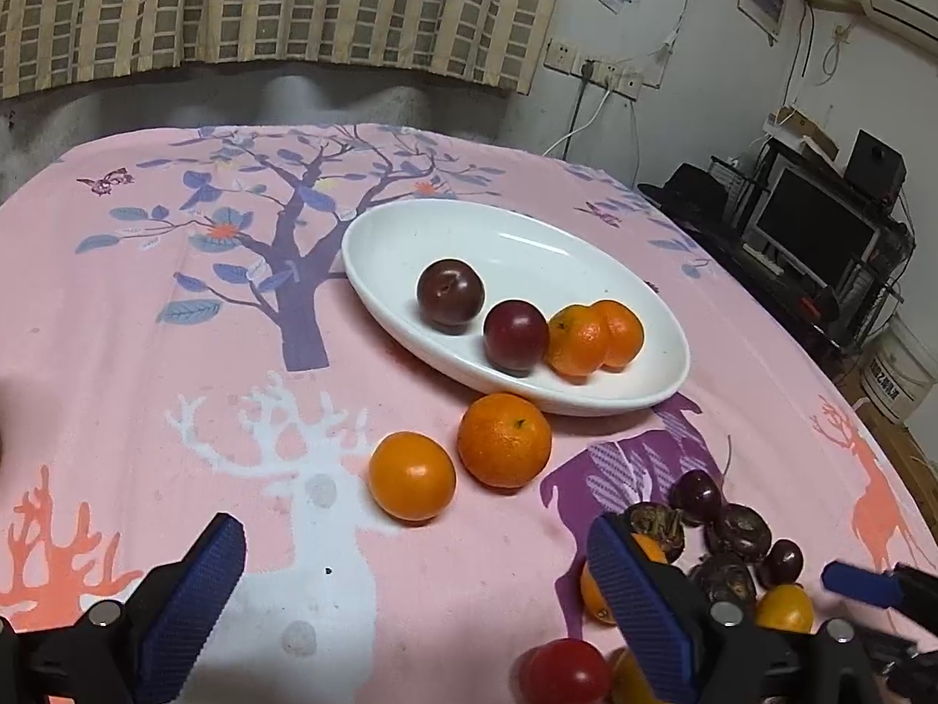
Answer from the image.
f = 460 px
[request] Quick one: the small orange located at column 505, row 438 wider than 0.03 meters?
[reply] yes
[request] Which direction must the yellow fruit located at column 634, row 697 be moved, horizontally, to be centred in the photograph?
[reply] left
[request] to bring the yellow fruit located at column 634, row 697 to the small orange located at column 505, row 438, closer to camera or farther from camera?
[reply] farther
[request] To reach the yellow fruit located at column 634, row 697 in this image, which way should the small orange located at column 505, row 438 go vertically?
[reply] down
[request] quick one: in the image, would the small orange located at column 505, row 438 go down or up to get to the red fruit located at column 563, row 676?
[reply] down
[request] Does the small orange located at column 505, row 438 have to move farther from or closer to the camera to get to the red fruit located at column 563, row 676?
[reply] closer
